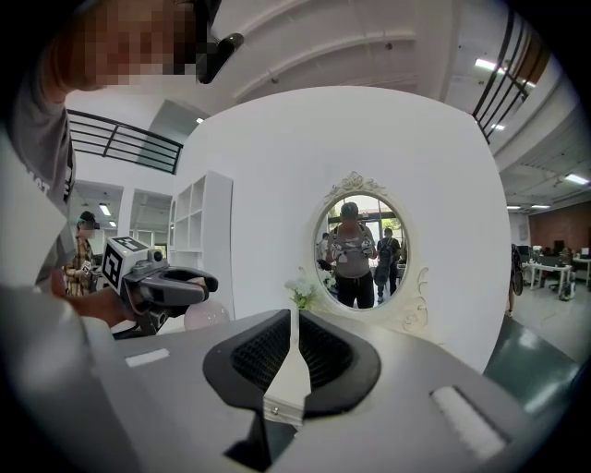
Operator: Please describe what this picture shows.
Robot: A wide-angle view over a dark gripper shows a white partition with an ornate mirror reflecting people, a person at the left with a device on the hand, and an office-like space with desks in the background.
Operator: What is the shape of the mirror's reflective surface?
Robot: It is oval.
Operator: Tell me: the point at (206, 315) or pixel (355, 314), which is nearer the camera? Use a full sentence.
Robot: Of pixel (355, 314) and the point at (206, 315), the one nearer the lens is the point at (206, 315).
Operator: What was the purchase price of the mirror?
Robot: The photo does not show its price.
